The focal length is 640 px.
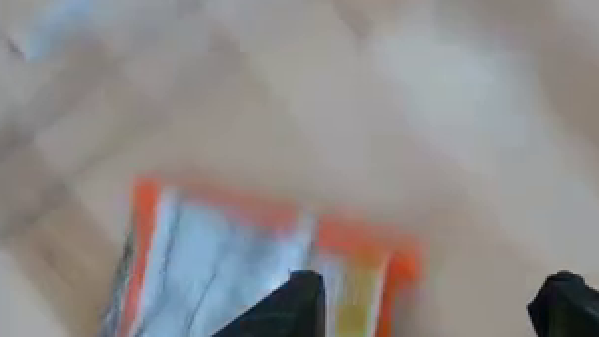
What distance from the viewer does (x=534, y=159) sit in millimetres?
247

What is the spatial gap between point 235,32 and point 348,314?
0.124 m

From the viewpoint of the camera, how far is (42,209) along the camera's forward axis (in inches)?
10.93

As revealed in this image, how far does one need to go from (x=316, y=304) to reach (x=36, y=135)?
221 mm

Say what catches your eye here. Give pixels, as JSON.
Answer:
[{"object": "orange packet", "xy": [229, 302]}]

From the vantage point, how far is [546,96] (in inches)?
9.77

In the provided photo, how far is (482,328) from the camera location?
9.65 inches

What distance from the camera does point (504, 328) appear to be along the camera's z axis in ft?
0.799

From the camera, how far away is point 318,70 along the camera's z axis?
263mm

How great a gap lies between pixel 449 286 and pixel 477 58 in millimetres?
93

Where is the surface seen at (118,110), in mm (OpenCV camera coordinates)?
(-74, -24, 276)

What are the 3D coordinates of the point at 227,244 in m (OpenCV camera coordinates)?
(-0.026, 0.029, 0.245)

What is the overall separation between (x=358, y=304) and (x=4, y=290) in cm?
14.8

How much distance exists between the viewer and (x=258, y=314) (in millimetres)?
86

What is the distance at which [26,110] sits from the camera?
0.282m
